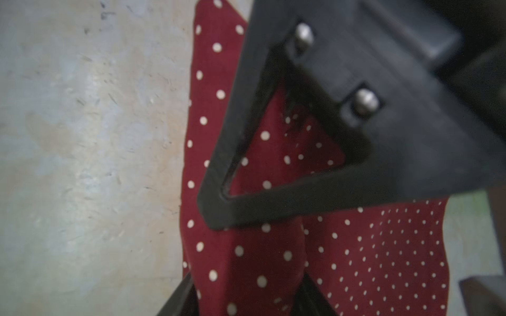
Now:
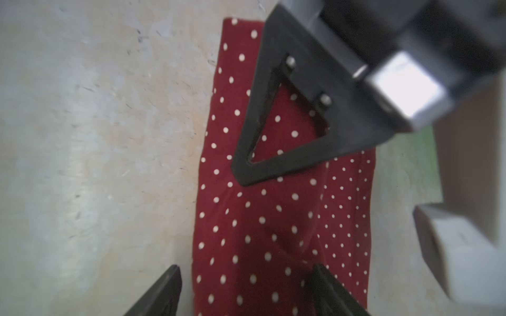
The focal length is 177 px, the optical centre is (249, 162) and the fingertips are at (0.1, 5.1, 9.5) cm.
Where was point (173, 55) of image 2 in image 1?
[148, 38]
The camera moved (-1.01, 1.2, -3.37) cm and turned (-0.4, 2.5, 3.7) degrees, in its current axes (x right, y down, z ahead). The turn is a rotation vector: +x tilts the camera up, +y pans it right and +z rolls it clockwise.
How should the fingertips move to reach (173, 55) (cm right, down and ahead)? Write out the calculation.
In image 1: (148, 38)
Lens distortion: small
Corrected for the turn = (148, 38) rotated by (0.4, -2.5, -3.7) degrees = (129, 40)
Parallax in x = 129 - 173 = -44 px
Pixels from centre = 129 - 249 = -120 px
Depth = (focal length · move right - pixels from centre · move ahead) / parallax = (177 · (-1.01) - (-120) · (-3.37)) / (-44) = (-178.77 - 404.4) / (-44) = -583.17 / (-44) = 13.3 cm
Right of the camera ≈ -5.7 cm
Down from the camera ≈ -7.6 cm
Offset = (right, down, depth) - fingertips = (-5.7, -7.6, 13.3) - (0.1, 5.1, 9.5) = (-5.8, -12.7, 3.8) cm
Is that point where the fingertips would close? no
